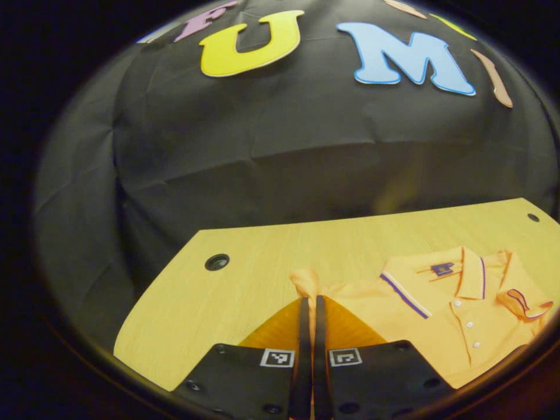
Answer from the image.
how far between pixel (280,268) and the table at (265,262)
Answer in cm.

I'd say 3.6 centimeters.

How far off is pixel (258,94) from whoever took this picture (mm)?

About 360 millimeters from the camera.

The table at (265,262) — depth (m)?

The depth is 0.320 meters.

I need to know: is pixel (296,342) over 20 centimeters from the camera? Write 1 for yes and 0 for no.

0

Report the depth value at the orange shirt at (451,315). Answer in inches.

It's about 4.6 inches away.

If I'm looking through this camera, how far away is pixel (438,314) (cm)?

Maybe 12.8 centimeters.

